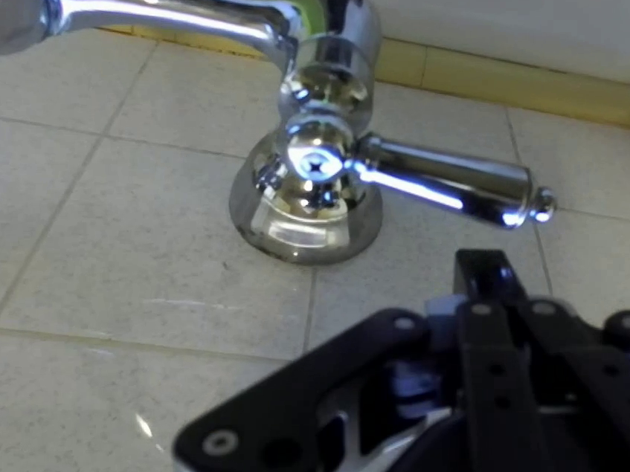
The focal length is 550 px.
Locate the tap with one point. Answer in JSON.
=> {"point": [326, 83]}
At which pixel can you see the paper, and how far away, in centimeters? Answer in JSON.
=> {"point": null, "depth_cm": null}
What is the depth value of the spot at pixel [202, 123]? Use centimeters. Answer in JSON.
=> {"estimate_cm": 29.1}
